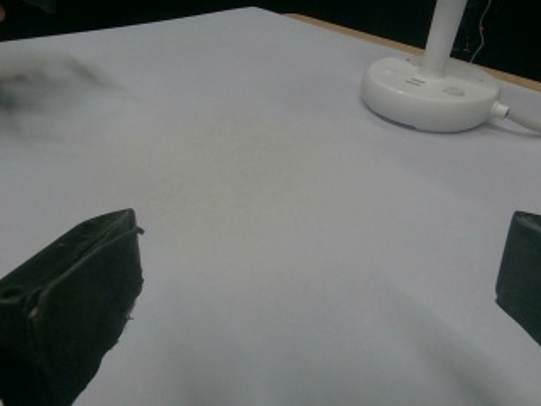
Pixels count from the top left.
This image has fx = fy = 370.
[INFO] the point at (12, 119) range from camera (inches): 12.3
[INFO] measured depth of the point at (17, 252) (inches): 7.7
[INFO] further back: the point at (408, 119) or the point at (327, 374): point at (408, 119)
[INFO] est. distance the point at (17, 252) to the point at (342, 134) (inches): 9.1
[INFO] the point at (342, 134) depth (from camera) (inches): 11.7
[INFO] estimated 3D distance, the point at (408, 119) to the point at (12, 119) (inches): 13.0
